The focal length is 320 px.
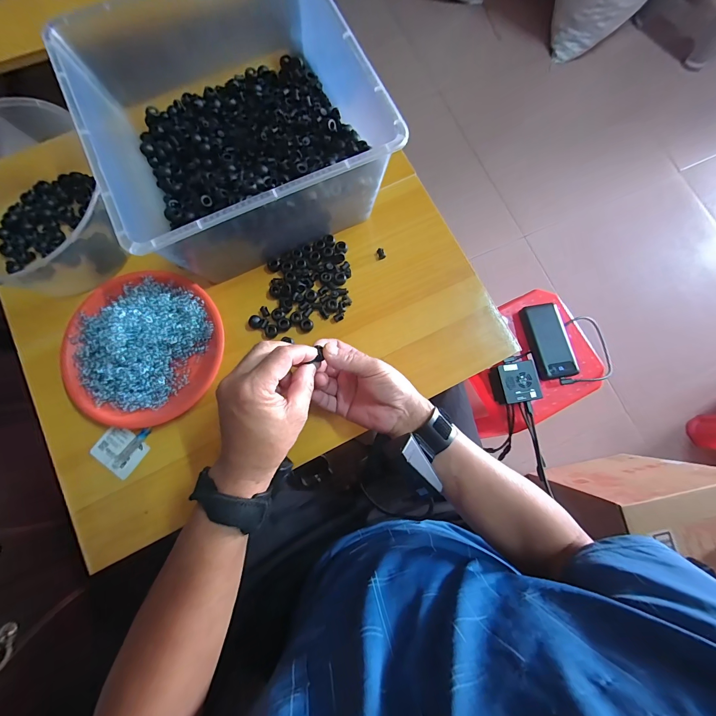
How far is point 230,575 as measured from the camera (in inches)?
10.85

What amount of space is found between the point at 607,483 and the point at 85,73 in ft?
3.473

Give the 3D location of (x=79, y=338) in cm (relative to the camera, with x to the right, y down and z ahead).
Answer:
(-34.8, -2.4, 40.0)

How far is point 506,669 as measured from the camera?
0.661 ft

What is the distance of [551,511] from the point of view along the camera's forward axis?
0.335 m

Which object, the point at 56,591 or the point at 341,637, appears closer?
the point at 341,637

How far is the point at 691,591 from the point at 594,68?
1.459 meters

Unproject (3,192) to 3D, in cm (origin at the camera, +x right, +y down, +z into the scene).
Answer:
(-50.0, -23.4, 45.3)

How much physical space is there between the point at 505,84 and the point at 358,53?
118.3 cm

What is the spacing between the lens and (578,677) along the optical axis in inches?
7.22

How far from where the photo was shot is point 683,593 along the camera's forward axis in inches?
8.78

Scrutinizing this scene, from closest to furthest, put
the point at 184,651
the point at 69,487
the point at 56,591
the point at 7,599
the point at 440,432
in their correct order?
the point at 184,651, the point at 440,432, the point at 7,599, the point at 56,591, the point at 69,487

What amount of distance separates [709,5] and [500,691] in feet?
5.360

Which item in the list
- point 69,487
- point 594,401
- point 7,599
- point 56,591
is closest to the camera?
point 7,599

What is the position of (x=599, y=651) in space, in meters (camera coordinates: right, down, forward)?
(0.150, 0.183, 0.200)

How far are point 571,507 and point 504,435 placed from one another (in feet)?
0.650

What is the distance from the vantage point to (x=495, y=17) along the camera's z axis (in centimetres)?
106.7

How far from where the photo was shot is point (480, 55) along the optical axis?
1158 mm

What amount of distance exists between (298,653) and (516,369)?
53.5 cm

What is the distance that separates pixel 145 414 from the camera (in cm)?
39.6

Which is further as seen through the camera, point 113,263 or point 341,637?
point 113,263

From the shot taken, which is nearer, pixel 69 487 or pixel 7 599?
pixel 7 599

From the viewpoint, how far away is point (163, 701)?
0.239 m
